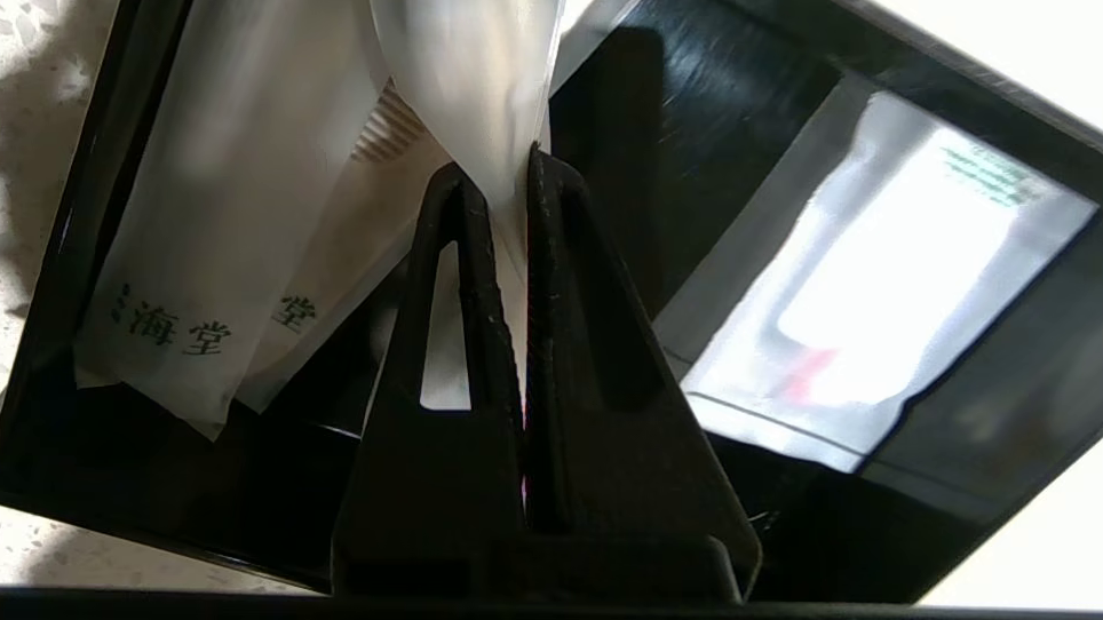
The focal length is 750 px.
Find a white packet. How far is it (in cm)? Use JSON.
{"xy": [277, 78], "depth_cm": 13.6}
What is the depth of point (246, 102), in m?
0.137
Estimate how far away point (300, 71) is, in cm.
13.6
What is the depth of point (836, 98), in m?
0.157
